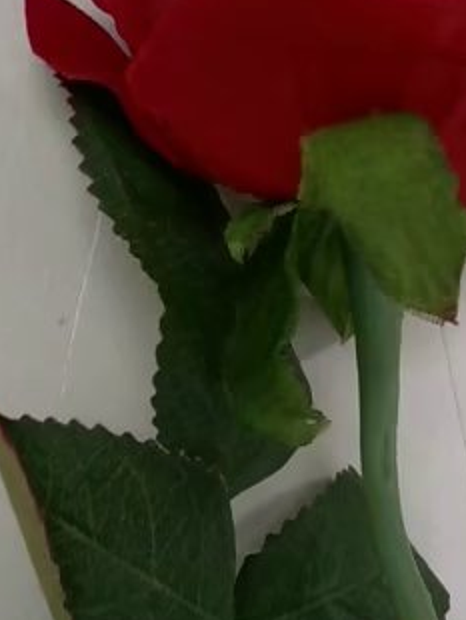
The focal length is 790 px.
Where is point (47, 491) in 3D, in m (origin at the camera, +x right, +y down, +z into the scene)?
(-0.021, 0.021, 0.087)

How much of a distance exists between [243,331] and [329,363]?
0.042 m

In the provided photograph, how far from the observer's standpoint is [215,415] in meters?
0.099

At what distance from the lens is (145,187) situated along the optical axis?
98 mm

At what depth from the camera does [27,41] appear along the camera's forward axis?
0.114 metres

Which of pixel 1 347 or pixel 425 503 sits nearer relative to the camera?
pixel 1 347

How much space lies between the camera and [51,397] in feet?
0.377

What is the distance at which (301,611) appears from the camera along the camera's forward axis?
11.7cm

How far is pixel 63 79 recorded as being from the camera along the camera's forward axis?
105 millimetres

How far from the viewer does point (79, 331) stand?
0.383 feet

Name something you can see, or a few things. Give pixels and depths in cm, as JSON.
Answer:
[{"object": "rose stem", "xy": [391, 529], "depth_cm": 10.4}]

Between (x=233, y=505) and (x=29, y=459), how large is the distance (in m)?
0.048

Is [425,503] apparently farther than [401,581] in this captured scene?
Yes

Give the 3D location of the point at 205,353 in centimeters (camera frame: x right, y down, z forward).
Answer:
(-0.4, 0.5, 9.7)

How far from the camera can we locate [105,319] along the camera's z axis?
0.119 metres

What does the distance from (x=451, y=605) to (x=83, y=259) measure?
0.304ft

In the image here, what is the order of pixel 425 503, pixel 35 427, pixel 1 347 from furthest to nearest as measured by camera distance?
pixel 425 503
pixel 1 347
pixel 35 427
